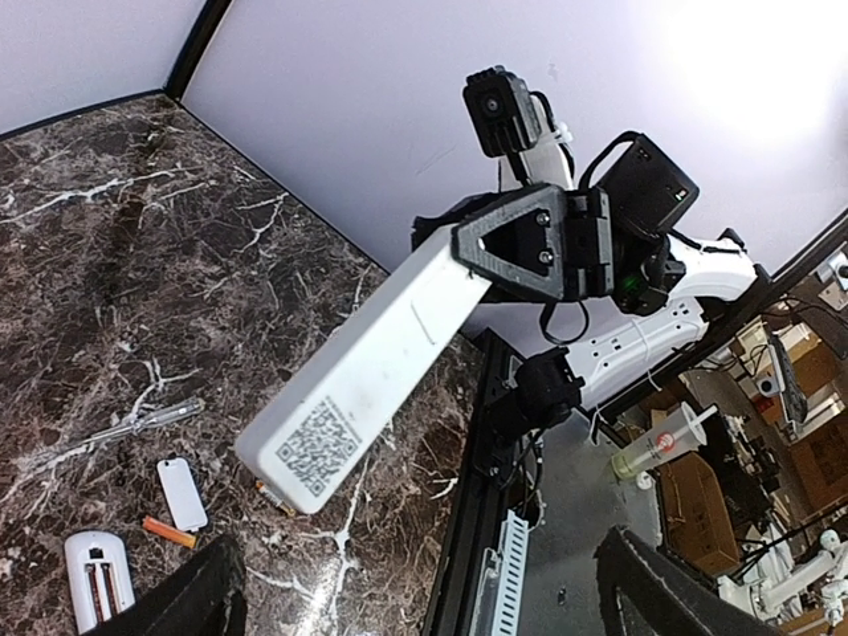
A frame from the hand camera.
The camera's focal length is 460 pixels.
To center the gripper on the orange battery near (154, 526), go left or right? left
If the hand keeps moving straight where it points, how far until the fingertips are level with the orange battery near (154, 526) (cm)? No need to be exact. 13
